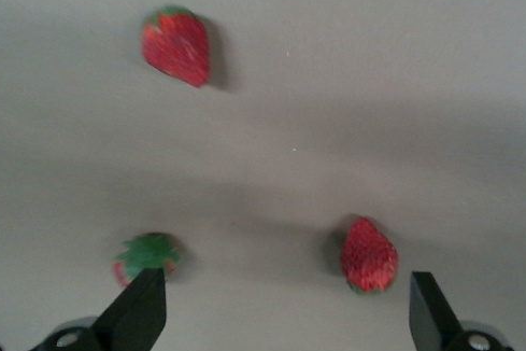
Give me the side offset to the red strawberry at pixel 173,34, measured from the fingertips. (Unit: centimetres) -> 5.5cm left
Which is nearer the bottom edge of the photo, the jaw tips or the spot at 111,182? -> the jaw tips
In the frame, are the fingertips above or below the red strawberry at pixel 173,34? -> below
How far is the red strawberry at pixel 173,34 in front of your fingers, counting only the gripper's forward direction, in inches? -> 1.5in
